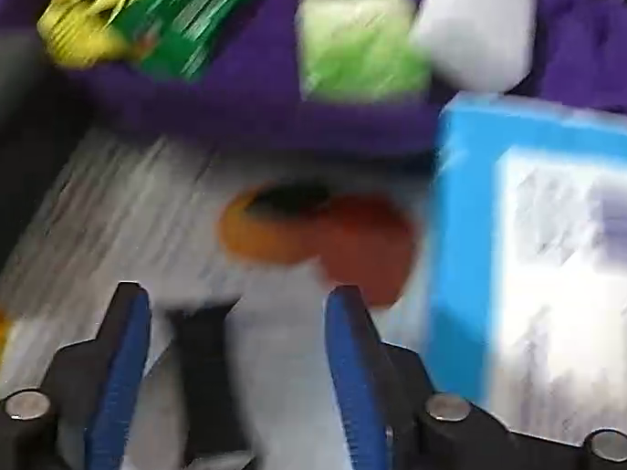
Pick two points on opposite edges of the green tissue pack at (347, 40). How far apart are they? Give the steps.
True size ≈ 5.5 cm
Opposite edges: (297, 42), (411, 38)
Size in pixels = sqrt((411 - 297)^2 + (42 - 38)^2) = 114 px
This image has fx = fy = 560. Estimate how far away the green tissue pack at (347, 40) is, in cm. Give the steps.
Depth = focal length * true size / size in pixels = 560 * 5.5 / 114 = 27.0 cm
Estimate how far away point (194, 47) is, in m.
0.293
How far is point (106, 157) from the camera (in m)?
0.271
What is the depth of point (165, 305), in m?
0.216
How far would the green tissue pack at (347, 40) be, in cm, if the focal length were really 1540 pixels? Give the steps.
Depth = focal length * true size / size in pixels = 1540 * 5.5 / 114 = 74.3 cm
